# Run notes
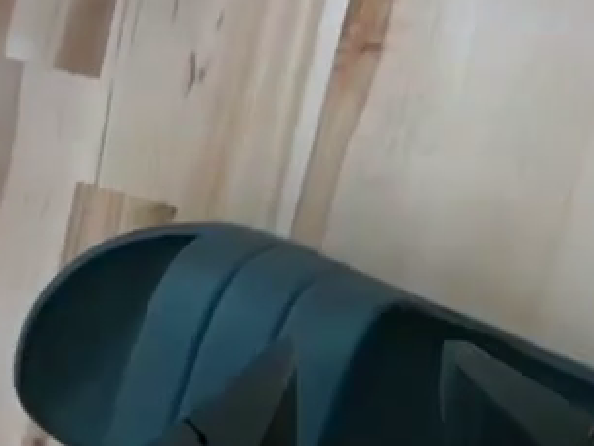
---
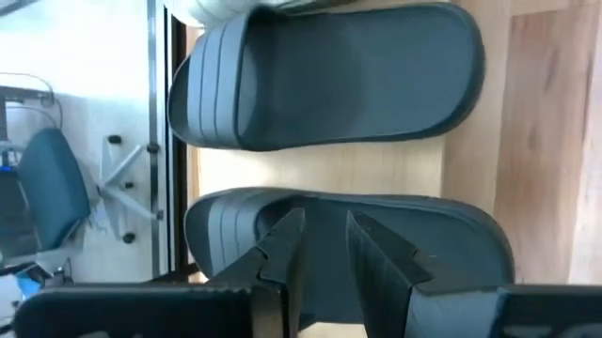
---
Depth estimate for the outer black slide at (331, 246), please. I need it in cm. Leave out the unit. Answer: 19.5
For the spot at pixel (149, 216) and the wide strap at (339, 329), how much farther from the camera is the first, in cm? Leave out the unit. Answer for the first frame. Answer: 7.8
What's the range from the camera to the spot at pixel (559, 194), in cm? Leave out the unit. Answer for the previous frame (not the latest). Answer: 20.4
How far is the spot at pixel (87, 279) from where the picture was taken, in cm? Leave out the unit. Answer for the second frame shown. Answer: 238.5
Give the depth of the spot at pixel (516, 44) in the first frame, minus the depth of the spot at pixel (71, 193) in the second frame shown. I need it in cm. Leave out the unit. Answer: -117.5
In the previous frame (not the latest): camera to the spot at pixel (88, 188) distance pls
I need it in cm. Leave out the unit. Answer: 24.9
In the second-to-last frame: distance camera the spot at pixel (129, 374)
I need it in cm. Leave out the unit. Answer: 18.9
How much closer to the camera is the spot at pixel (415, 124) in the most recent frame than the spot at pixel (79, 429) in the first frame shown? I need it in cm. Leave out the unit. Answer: 6.2
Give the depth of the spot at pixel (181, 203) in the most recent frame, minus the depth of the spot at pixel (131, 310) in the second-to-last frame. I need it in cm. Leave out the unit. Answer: 13.5
